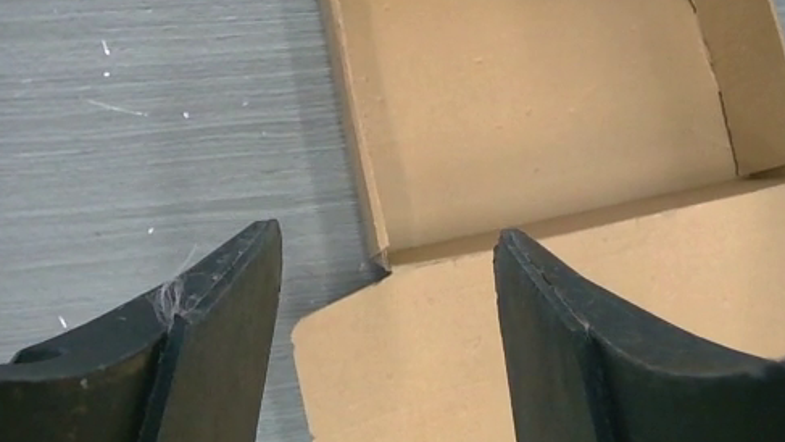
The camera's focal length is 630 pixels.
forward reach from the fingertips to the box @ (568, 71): 23.0 centimetres
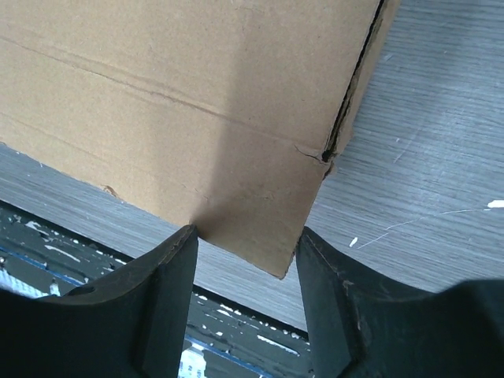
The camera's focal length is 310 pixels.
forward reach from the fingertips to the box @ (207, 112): 2.5 centimetres
